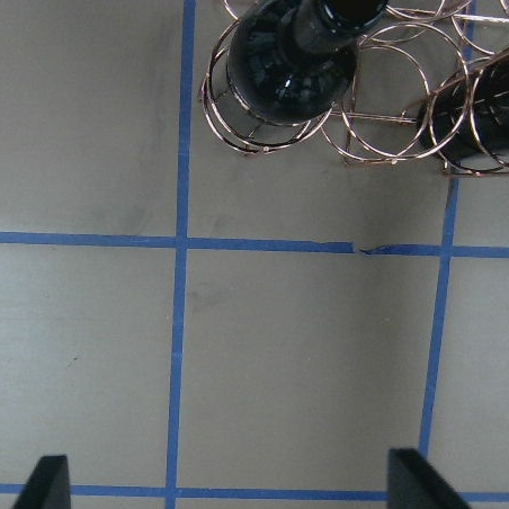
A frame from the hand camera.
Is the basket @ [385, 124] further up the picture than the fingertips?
Yes
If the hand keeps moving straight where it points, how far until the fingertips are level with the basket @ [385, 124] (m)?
0.304
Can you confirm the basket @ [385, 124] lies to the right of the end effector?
Yes
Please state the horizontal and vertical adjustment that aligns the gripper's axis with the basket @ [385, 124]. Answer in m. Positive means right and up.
[0.160, 0.157]
